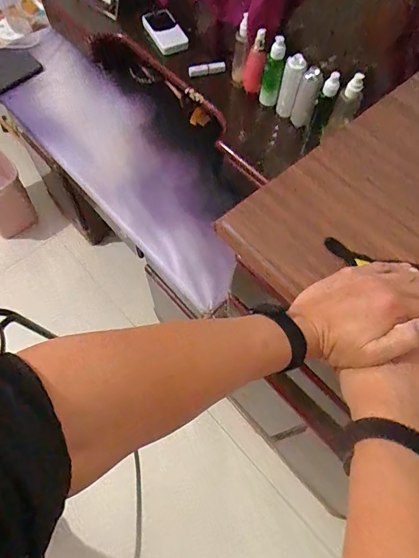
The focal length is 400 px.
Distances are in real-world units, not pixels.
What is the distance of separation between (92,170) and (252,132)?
54.4 cm

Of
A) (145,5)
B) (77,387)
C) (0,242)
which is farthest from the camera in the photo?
(0,242)

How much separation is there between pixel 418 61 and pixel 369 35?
96mm

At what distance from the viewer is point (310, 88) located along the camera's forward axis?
838 millimetres

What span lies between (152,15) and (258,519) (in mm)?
1385

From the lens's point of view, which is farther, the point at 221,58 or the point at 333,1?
the point at 221,58

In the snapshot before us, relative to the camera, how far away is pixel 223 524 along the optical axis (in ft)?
3.665

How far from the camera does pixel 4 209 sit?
4.908 feet

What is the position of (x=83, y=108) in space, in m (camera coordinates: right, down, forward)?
(-0.369, -0.499, 1.160)

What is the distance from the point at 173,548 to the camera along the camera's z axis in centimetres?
109.2

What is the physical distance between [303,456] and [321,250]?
34.89 inches

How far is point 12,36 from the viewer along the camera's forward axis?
1.425 m

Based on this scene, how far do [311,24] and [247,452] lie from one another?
109.9cm

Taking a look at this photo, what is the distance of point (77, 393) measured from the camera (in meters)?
0.222

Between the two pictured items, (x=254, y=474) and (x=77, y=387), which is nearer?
(x=77, y=387)

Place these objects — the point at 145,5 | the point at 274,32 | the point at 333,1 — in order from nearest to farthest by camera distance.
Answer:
the point at 333,1, the point at 274,32, the point at 145,5

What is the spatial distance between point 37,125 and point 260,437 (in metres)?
1.139

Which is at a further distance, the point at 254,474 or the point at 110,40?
the point at 254,474

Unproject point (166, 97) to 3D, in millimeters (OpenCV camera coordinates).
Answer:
(-118, -496, 1084)

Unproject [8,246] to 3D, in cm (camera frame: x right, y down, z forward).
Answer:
(-81.4, -13.3, 160.6)

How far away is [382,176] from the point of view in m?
0.518

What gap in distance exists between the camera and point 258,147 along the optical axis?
38.67 inches

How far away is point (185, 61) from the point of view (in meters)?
1.018
